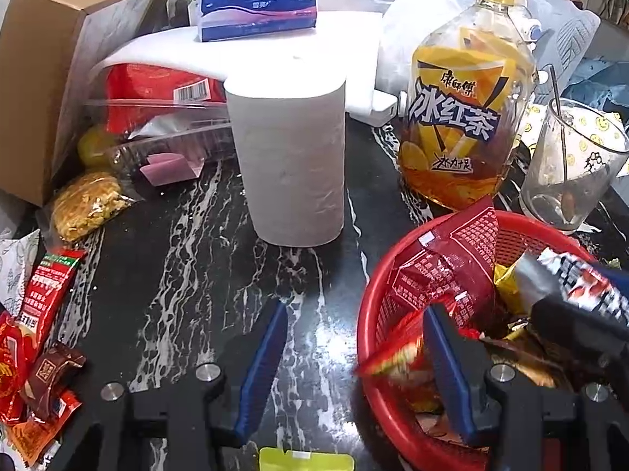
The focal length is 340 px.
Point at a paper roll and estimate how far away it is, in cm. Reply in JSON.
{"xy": [285, 108], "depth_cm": 17.2}
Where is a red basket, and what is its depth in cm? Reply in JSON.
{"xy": [461, 468], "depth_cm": 10.8}
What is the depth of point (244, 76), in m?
0.187
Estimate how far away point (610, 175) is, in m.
0.213
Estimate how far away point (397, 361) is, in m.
0.130
